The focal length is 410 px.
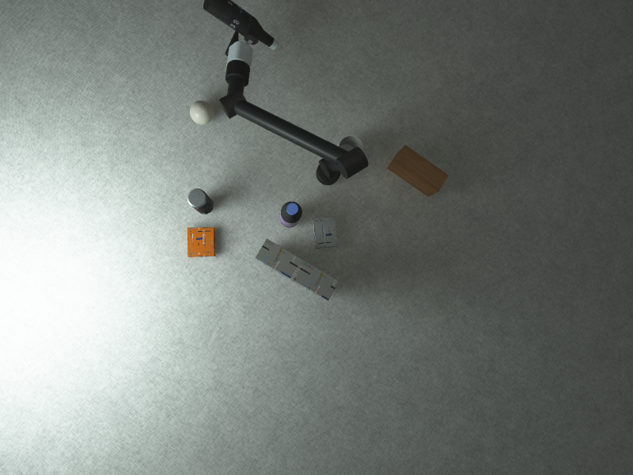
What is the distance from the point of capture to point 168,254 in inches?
48.58

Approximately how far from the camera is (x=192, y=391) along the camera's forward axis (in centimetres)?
120.7

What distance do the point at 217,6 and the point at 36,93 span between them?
24.24 inches

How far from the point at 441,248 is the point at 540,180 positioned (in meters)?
0.419

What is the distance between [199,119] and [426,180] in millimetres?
699

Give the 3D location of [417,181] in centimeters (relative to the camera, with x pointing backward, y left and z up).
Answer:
(-127.7, -31.1, 17.2)

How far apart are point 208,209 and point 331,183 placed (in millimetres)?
378

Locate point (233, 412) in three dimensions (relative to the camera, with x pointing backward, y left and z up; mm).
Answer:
(-1214, 242, -514)

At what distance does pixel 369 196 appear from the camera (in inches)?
51.71

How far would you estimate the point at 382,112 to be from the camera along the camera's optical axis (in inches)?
52.85

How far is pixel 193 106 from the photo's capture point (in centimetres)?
121.7

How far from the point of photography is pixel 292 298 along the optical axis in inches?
49.63

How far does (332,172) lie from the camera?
3.824 ft

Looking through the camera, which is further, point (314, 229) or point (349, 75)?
point (349, 75)

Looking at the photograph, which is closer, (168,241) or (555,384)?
(168,241)

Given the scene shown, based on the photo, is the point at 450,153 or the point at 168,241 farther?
the point at 450,153

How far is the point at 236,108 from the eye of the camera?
3.621 feet
